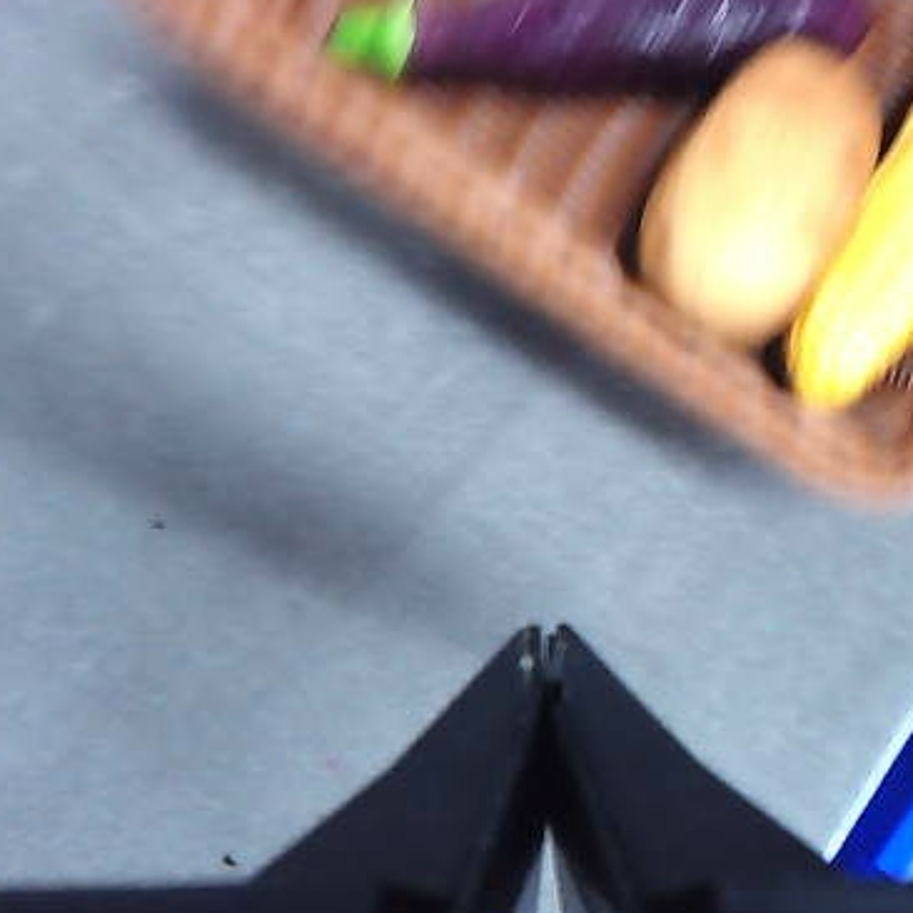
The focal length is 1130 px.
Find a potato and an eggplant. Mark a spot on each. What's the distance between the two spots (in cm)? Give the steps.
Potato: at (752, 208), depth ≈ 35.7 cm
Eggplant: at (672, 31), depth ≈ 38.6 cm
Difference across the image ≈ 6.9 cm
Depth difference = 38.6 - 35.7 = 2.9 cm
Straight-line distance = √(difference across the image² + depth difference²) = √(6.9² + 2.9²) = 7.5 cm
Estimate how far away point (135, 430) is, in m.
0.434
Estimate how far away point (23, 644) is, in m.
0.400
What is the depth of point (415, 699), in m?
0.392
